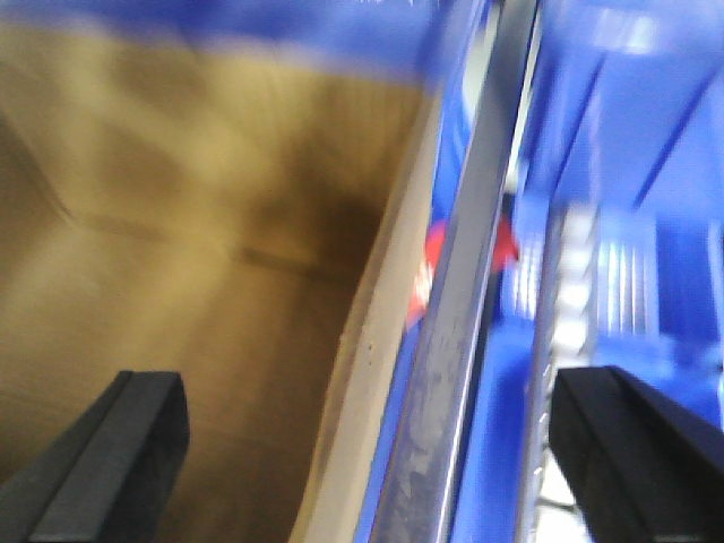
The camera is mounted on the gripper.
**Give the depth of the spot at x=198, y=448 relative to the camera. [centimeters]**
36.8 cm

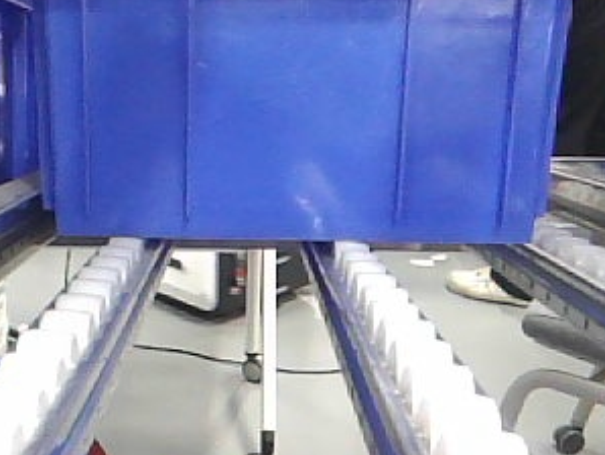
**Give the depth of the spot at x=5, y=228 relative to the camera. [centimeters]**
67.6 cm

